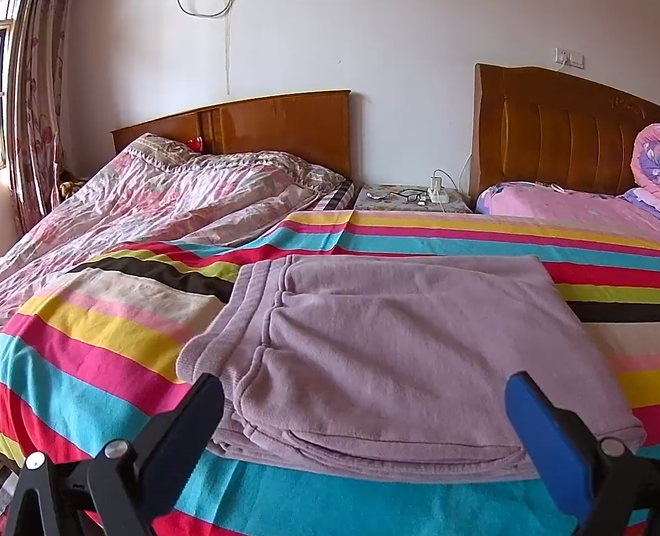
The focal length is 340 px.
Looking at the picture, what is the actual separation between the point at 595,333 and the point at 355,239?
0.377 m

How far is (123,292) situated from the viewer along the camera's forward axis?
0.396m

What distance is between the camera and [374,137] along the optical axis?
1.643 metres

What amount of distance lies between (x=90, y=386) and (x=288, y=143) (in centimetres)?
160.0

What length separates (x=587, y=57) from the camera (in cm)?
117.5

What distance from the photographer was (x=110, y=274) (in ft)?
1.423

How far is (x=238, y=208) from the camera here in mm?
1199

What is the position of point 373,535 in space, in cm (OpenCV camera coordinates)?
(2.1, 16.1, 15.8)

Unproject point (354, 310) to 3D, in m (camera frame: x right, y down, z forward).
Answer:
(0.020, 0.034, 0.276)

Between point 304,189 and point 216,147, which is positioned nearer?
point 304,189

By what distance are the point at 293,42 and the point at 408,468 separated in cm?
183.9

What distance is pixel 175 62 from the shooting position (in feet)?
5.192

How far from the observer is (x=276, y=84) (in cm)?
159.1

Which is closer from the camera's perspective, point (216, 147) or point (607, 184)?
point (607, 184)

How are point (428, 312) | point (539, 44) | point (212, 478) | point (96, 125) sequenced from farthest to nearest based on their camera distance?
point (96, 125) > point (539, 44) > point (428, 312) > point (212, 478)

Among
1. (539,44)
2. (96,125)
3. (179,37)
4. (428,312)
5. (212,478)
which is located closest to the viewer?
(212,478)

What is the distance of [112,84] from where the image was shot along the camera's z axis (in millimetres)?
1663

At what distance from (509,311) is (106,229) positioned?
1.462m

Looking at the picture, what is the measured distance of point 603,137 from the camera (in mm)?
1227

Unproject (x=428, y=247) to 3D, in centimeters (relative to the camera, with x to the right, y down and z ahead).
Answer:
(14.9, -3.3, 50.6)

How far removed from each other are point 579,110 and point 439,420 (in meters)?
1.796

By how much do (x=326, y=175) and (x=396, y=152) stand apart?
39.4 cm
